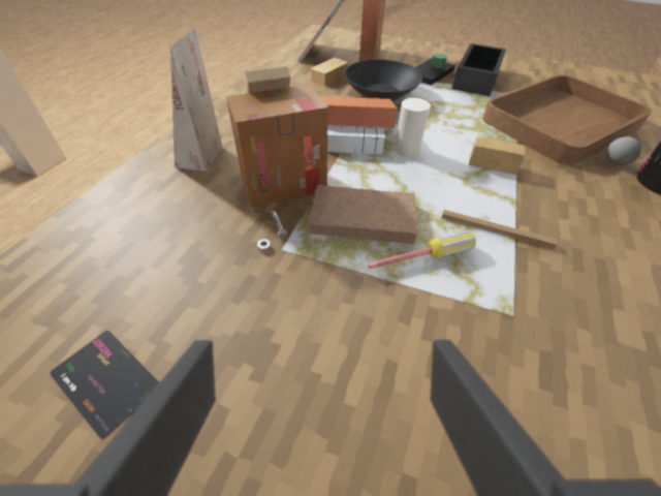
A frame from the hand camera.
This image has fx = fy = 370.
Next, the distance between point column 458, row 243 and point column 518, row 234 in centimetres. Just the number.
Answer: 8.7
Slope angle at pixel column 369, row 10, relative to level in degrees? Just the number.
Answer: 90
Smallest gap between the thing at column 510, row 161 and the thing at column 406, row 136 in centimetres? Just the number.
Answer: 7.2
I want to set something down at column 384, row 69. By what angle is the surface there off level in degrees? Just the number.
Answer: 46
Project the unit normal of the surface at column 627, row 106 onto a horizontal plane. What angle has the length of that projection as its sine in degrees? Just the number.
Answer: 89
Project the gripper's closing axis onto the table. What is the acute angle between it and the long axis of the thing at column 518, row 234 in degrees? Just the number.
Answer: 23
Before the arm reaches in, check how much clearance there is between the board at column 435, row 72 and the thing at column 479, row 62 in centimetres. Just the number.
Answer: 1.3
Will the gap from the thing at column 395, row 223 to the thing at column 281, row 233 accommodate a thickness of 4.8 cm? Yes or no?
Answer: no
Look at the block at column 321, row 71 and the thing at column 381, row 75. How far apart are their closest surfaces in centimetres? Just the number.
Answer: 3.5
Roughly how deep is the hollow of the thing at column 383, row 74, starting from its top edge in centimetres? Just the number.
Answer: 3.2
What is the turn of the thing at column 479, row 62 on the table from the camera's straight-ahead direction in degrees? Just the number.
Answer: 23
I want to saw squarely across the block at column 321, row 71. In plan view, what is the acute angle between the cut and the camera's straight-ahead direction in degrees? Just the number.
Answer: 51
